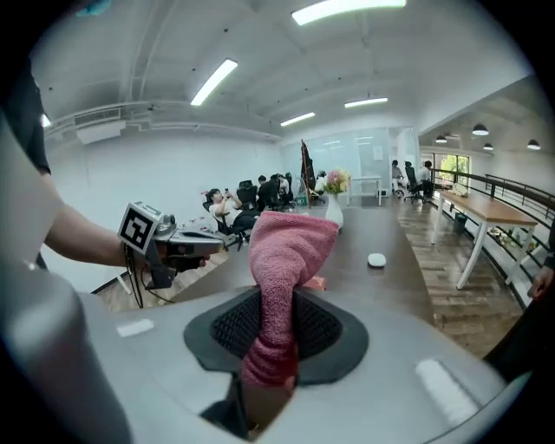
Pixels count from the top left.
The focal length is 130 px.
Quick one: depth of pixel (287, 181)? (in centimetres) About 388.5 centimetres.
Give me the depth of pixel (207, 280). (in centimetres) About 48.9 centimetres.
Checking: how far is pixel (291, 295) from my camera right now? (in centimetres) About 9.5 centimetres.
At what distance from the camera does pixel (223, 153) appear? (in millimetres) About 3352 millimetres.
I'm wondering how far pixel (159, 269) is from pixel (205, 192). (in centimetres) About 343.8 centimetres.
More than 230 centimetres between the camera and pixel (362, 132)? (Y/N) Y.
